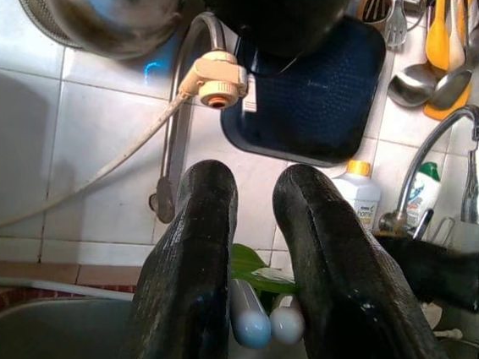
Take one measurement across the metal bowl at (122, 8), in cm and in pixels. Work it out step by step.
True span ~ 15.7 cm
Edge pixels: (49, 8), (182, 8)
Span in the image = 182 - 49 = 133 px
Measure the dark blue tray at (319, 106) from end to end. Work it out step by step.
True span ~ 27.0 cm
Edge pixels: (252, 151), (382, 65)
Span in the image = sqrt((382 - 252)**2 + (151 - 65)**2) = 156 px
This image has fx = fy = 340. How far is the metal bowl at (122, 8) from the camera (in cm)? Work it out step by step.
Distance = focal length * true span / span in the image = 340 * 15.7 / 133 = 40.1 cm
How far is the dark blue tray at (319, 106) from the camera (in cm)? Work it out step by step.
Distance = focal length * true span / span in the image = 340 * 27.0 / 156 = 58.8 cm
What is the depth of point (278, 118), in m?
0.55
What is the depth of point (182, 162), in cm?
55.1
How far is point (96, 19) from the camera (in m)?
0.39
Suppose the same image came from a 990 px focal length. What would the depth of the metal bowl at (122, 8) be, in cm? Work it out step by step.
Distance = focal length * true span / span in the image = 990 * 15.7 / 133 = 116.9 cm
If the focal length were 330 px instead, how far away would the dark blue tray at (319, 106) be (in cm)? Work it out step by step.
Distance = focal length * true span / span in the image = 330 * 27.0 / 156 = 57.1 cm
